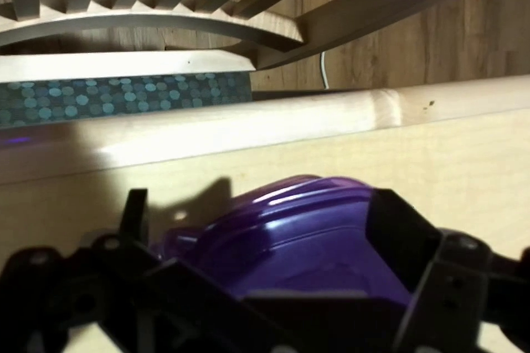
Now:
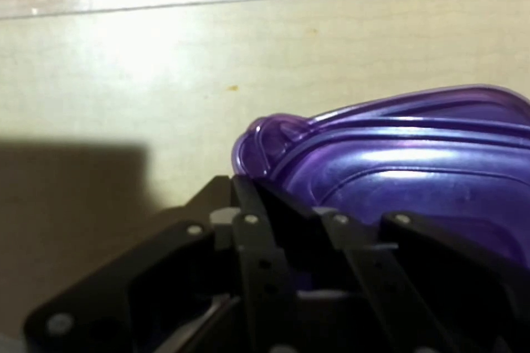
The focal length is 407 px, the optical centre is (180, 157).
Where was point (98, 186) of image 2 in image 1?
hidden
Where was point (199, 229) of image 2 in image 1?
on the gripper
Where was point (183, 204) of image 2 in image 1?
hidden
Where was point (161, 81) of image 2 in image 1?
hidden
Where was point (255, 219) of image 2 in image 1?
on the gripper
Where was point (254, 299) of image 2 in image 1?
on the gripper
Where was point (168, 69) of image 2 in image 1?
hidden
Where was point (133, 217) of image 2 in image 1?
hidden
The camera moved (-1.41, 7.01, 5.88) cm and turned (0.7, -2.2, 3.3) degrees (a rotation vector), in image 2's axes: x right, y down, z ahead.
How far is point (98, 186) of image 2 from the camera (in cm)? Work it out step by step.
Match in image 1: hidden, so can't triangulate
Depth by eye ≈ 16.6 cm
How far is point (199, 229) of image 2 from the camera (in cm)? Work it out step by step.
Match in image 1: it moves with the camera, so can't triangulate
Depth by eye ≈ 12.0 cm
